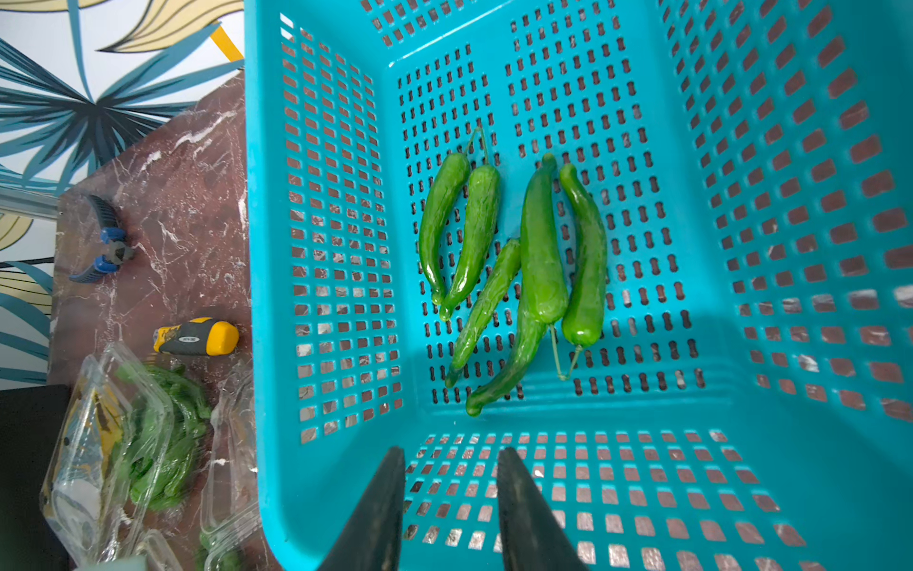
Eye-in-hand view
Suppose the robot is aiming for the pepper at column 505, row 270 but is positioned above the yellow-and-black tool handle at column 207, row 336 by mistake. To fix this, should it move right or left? right
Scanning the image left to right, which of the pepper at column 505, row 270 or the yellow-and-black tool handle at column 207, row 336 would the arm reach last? the pepper
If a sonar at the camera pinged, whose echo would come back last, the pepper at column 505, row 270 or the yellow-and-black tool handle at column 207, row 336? the yellow-and-black tool handle
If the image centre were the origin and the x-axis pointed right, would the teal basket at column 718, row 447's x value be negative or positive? positive
